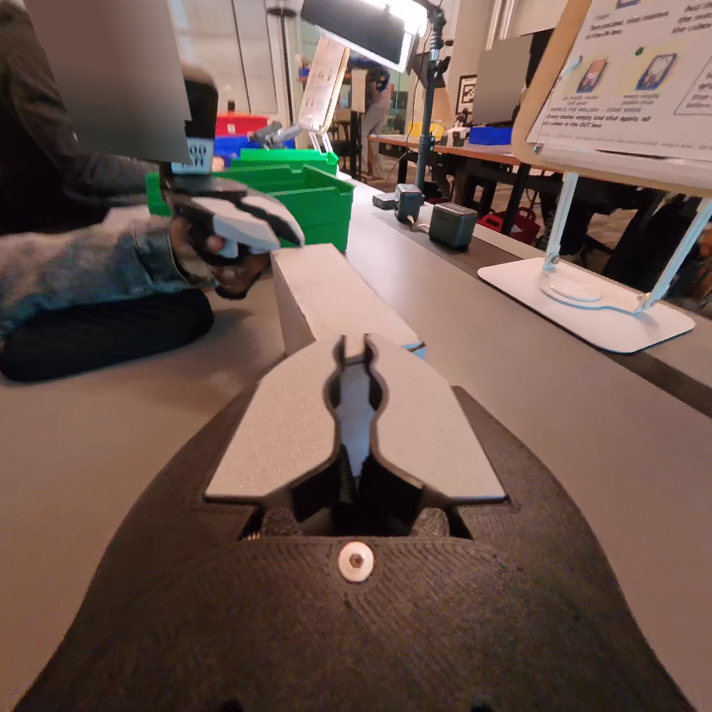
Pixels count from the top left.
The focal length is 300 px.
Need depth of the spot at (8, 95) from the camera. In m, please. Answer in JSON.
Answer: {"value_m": 0.687}
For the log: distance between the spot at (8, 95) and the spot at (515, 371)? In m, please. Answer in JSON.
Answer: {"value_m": 1.201}
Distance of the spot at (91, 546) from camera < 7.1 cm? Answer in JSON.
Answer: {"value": false}
